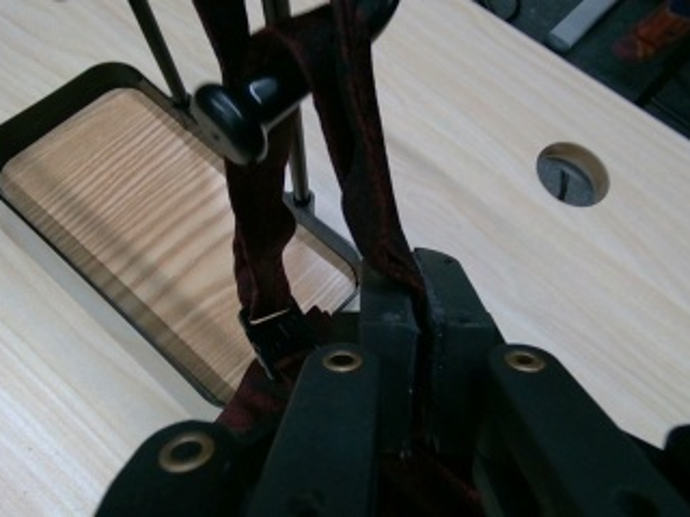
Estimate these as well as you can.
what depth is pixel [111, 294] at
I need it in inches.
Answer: I'd estimate 10 in.
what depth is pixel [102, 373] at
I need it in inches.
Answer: I'd estimate 9 in.
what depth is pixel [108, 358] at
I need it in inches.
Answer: I'd estimate 9 in.
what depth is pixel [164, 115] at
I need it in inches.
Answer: I'd estimate 11 in.
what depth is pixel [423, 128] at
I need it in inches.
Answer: I'd estimate 12 in.
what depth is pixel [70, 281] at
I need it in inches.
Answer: I'd estimate 10 in.
